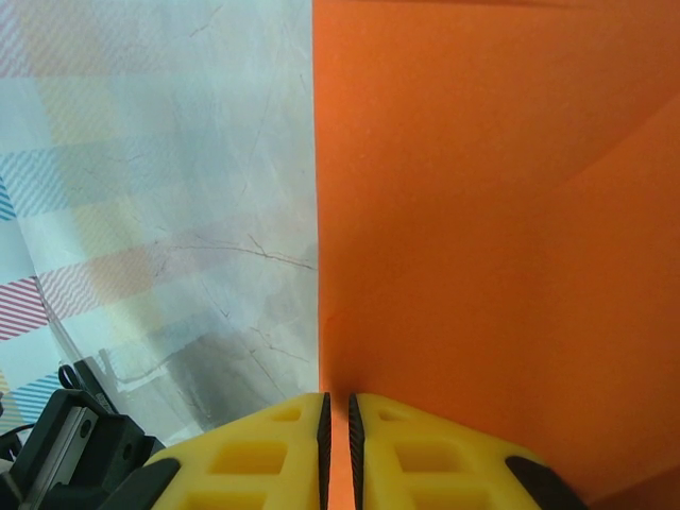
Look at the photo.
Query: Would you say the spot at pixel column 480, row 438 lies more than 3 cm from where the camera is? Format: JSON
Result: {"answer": true}
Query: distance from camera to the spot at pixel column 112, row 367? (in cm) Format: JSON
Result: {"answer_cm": 33.1}
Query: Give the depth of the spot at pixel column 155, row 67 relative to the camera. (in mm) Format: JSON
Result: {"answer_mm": 116}
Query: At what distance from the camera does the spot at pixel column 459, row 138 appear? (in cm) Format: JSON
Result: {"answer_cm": 5.6}
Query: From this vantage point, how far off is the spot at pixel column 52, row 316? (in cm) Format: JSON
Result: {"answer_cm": 56.1}
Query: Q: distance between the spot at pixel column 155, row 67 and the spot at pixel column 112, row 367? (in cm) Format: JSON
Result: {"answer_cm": 28.7}
